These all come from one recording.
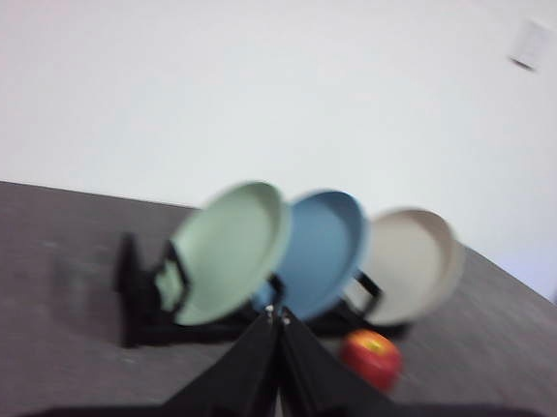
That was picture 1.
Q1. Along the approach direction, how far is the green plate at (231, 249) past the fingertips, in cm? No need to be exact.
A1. Roughly 39 centimetres.

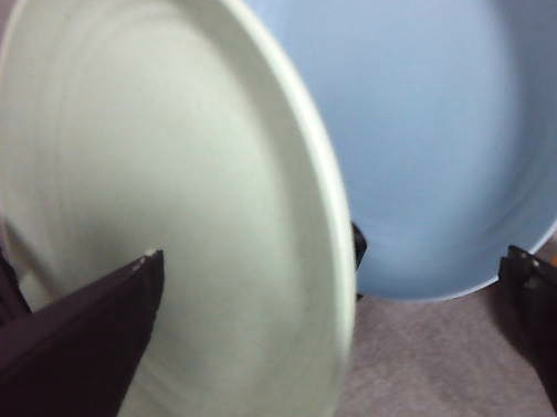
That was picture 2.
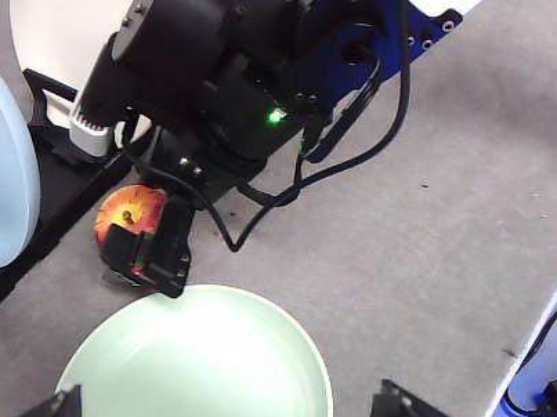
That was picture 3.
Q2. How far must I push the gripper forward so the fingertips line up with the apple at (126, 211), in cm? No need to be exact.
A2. Roughly 36 centimetres.

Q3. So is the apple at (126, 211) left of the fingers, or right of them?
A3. Left.

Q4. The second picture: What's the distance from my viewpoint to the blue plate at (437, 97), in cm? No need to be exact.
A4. Roughly 23 centimetres.

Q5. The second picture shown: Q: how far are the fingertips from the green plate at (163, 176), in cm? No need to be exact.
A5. Roughly 9 centimetres.

